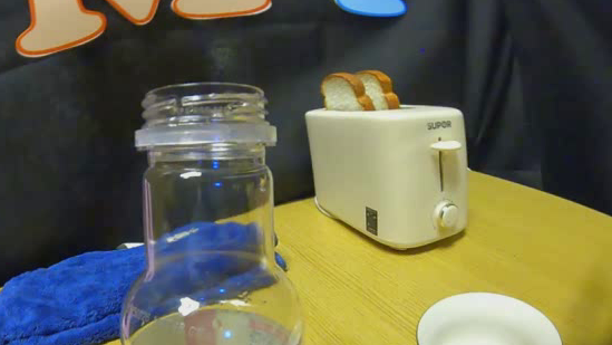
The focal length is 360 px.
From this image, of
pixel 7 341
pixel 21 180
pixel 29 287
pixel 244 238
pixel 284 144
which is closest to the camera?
pixel 244 238

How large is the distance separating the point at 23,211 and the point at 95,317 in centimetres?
24.1

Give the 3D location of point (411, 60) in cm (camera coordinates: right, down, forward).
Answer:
(19.1, -22.8, 58.5)

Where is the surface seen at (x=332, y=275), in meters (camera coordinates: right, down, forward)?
(0.028, 0.111, 0.333)

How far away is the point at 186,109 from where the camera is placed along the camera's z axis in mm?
87

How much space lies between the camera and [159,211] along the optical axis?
8.7 centimetres

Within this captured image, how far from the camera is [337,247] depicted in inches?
15.58

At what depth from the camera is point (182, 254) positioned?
0.280ft

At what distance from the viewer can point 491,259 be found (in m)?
0.34

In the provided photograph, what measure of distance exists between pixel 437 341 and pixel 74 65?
1.597ft

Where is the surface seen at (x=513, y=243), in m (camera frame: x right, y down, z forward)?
(0.256, 0.075, 0.374)

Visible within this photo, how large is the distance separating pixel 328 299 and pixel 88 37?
17.22 inches

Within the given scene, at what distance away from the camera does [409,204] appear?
0.35 metres

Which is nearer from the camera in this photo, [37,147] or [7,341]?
[7,341]

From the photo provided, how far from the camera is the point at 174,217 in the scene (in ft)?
0.28

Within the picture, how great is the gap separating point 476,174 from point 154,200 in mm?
709

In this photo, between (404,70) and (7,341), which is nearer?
(7,341)

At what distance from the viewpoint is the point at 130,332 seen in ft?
0.26

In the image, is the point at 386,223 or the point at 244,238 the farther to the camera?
the point at 386,223

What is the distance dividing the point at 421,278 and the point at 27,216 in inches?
19.18

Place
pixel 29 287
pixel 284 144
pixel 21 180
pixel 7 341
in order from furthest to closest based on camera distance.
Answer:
1. pixel 284 144
2. pixel 21 180
3. pixel 29 287
4. pixel 7 341

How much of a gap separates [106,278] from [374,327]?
26.2 centimetres

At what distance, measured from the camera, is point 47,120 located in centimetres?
36.4
